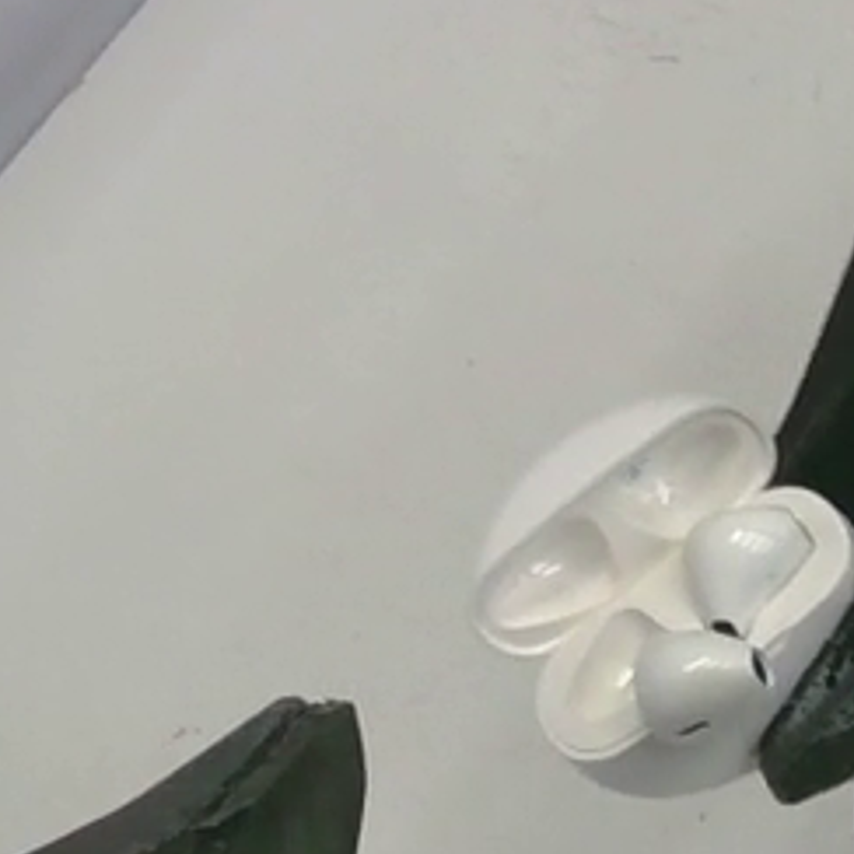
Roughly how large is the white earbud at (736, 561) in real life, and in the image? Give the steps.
Physical span ≈ 1.7 cm
Edges: (696, 612), (780, 508)
Apparent span = √((780 − 696)² + (612 − 508)²) = 134 px
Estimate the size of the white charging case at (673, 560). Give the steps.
Physical span ≈ 5.0 cm
Edges: (559, 750), (755, 426)
Apparent span = √((755 − 559)² + (750 − 426)²) = 379 px
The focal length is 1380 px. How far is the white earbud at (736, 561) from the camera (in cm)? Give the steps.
Distance from the camera = focal length × physical span / apparent span = 1380 × 1.7 / 134 = 17.5 cm
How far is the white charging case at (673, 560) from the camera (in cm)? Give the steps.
Distance from the camera = focal length × physical span / apparent span = 1380 × 5.0 / 379 = 18.2 cm
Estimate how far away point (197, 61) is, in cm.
64.1
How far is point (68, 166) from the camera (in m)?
0.640
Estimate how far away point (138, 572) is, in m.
0.524
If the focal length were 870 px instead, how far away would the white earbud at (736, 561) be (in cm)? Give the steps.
Distance from the camera = focal length × physical span / apparent span = 870 × 1.7 / 134 = 11.0 cm
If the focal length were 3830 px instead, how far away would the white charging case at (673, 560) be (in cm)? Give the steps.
Distance from the camera = focal length × physical span / apparent span = 3830 × 5.0 / 379 = 50.5 cm
